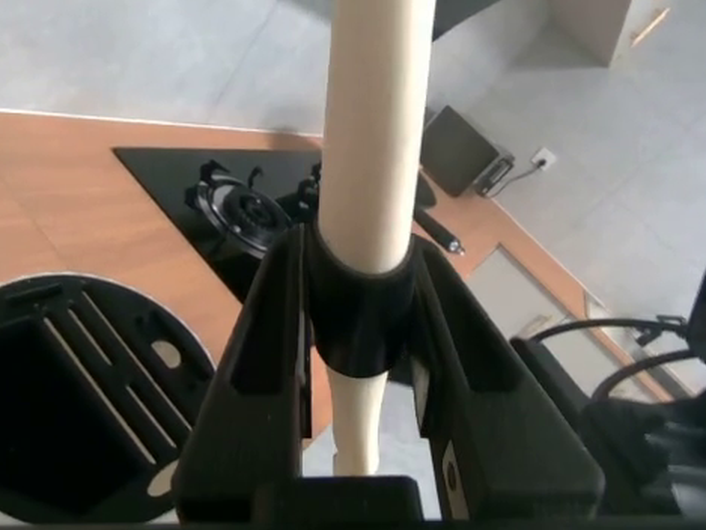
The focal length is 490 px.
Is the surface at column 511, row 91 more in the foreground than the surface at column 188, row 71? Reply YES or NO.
NO
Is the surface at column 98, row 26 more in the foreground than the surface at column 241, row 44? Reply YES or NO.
YES
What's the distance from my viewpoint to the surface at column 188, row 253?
~0.642 meters
